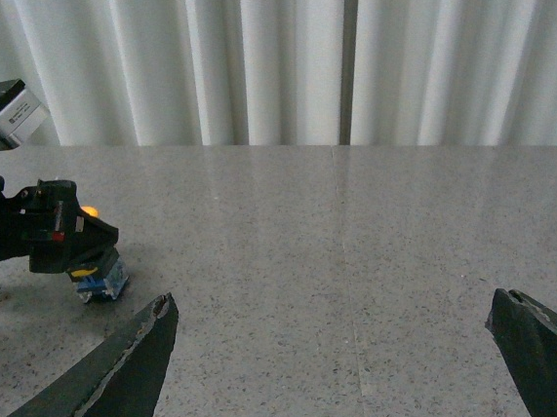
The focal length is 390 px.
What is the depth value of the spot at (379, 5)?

22.9 in

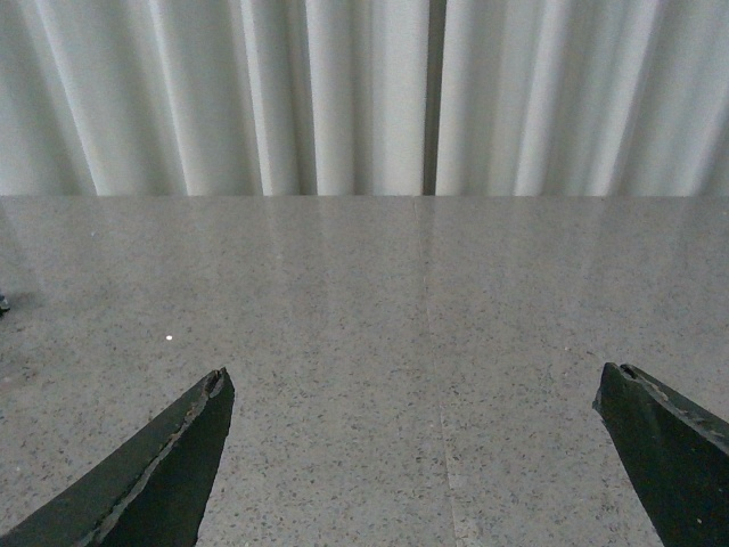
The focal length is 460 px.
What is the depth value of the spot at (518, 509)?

9.8 in

